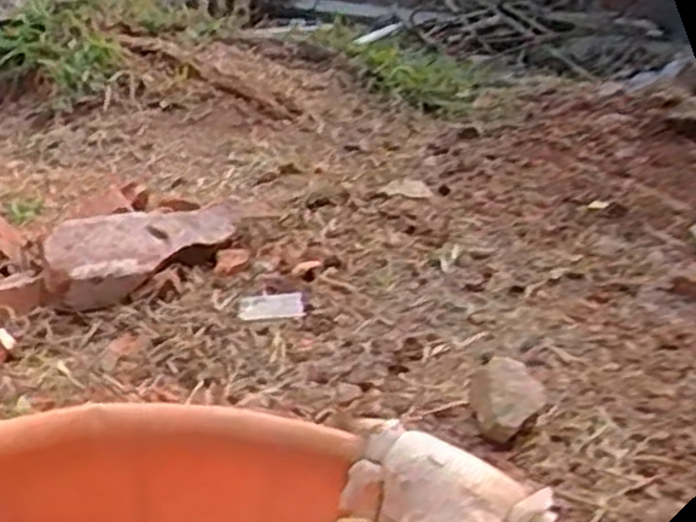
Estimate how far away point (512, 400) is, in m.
0.550
